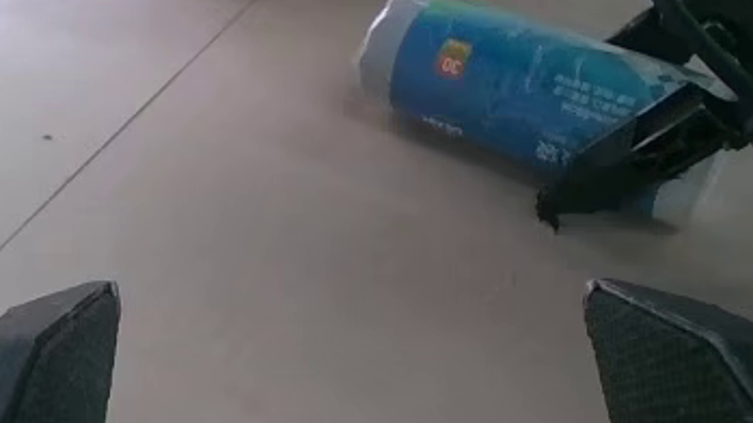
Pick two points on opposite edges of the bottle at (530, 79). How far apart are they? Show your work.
True size ~ 5.0 cm
Opposite edges: (507, 155), (547, 27)
Apparent size = sqrt((547 - 507)**2 + (155 - 27)**2) = 134 px
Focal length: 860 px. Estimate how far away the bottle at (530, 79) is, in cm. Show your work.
Distance from the camera = focal length * true size / apparent size = 860 * 5.0 / 134 = 32.1 cm
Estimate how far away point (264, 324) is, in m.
0.30
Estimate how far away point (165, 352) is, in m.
0.29
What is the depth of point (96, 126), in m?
0.39
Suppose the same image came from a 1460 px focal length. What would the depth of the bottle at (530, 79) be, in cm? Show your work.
Distance from the camera = focal length * true size / apparent size = 1460 * 5.0 / 134 = 54.5 cm
